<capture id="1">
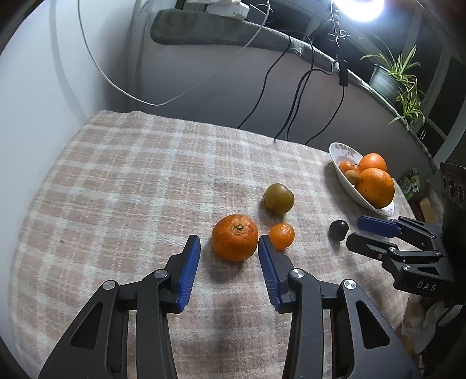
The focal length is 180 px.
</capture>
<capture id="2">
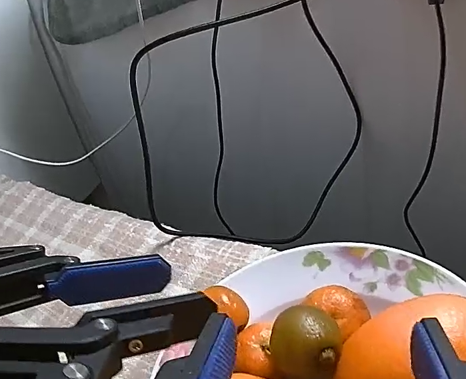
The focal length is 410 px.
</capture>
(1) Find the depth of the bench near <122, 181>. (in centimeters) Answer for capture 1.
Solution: 16.4
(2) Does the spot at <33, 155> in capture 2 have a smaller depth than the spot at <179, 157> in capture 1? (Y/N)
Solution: N
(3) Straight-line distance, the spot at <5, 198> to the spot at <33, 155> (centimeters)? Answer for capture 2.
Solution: 11.8
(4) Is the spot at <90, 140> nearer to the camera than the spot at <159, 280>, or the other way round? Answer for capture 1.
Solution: spot at <159, 280>
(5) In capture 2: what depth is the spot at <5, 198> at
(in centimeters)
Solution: 43.2
